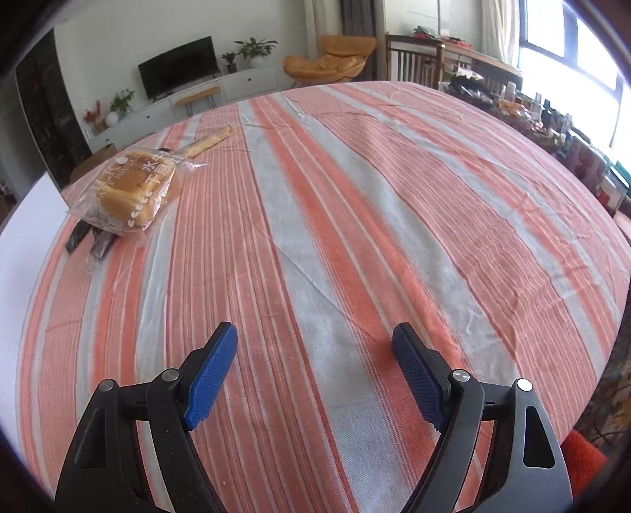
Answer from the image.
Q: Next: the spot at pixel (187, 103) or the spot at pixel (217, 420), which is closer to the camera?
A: The spot at pixel (217, 420).
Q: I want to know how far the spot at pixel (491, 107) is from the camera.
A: 48.5cm.
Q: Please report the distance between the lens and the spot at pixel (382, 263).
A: 14.9cm.
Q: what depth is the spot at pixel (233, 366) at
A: 11.6cm.
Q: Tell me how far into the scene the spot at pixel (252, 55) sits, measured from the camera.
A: 187.4cm.
